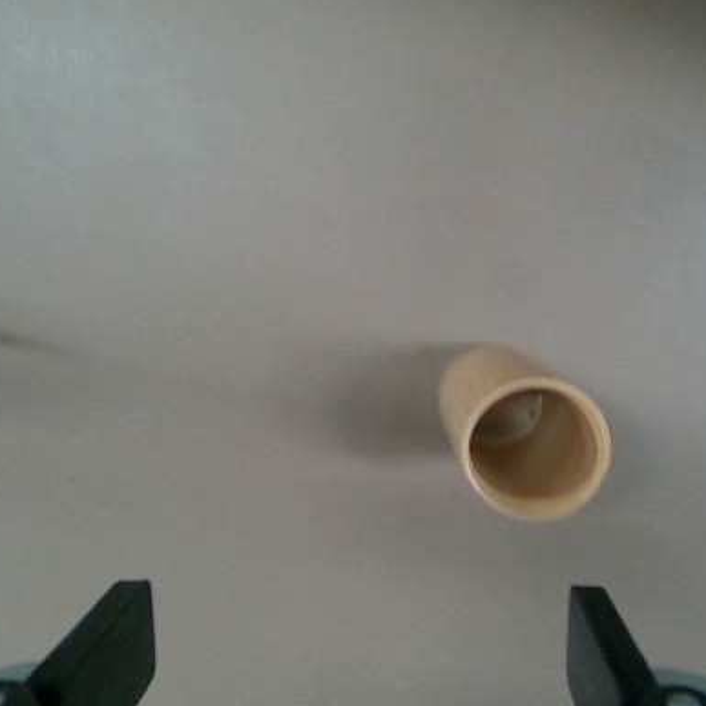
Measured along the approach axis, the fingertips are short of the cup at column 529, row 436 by 0.332 m.
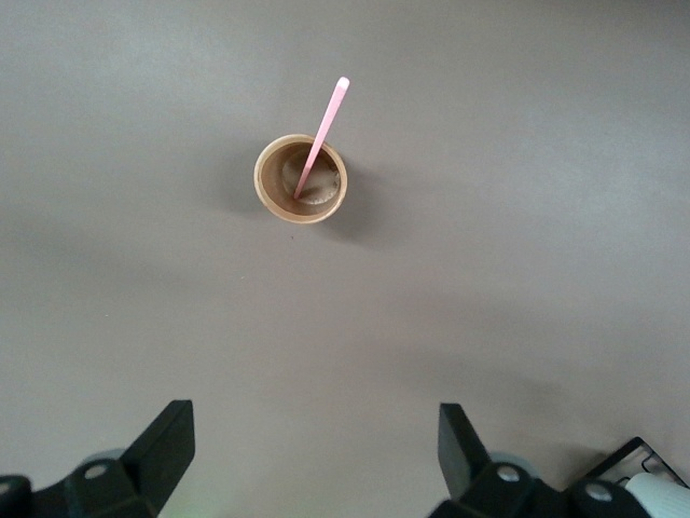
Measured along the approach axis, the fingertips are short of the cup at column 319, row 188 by 0.341 m.
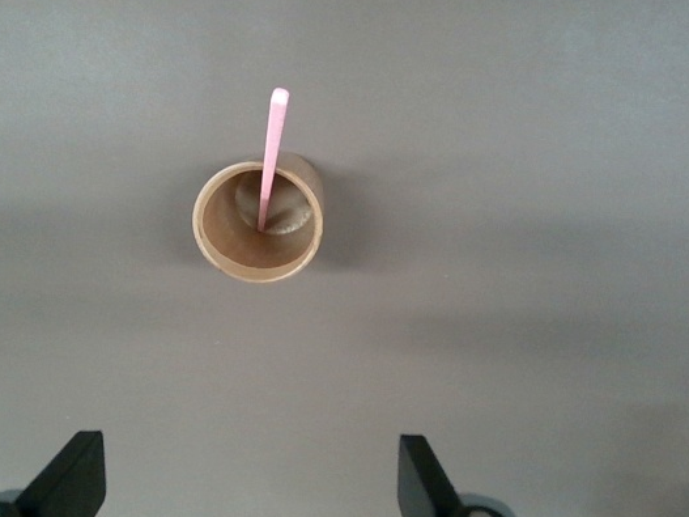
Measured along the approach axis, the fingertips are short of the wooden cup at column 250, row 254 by 0.220 m.
